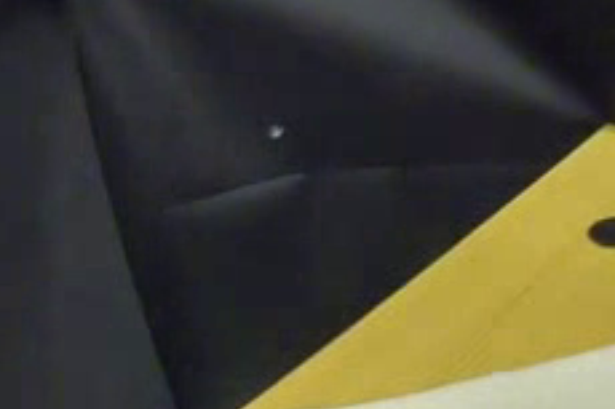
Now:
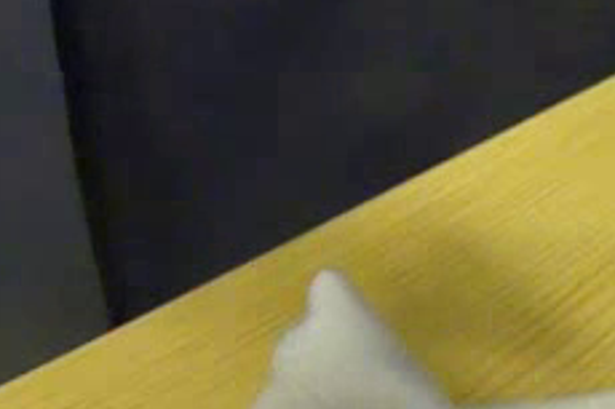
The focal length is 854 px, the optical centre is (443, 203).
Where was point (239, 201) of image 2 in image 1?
[270, 357]
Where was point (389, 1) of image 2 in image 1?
[339, 201]
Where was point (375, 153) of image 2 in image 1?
[356, 304]
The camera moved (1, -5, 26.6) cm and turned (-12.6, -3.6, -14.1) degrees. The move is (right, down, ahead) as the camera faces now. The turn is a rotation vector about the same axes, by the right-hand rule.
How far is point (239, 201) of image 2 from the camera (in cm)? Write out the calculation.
Same point in image 1: (270, 357)
Lens distortion: too large to triangulate
Depth by eye ≈ 61.8 cm
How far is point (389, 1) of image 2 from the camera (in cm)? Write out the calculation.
Same point in image 1: (339, 201)
Lens distortion: too large to triangulate
Depth by eye ≈ 52.7 cm
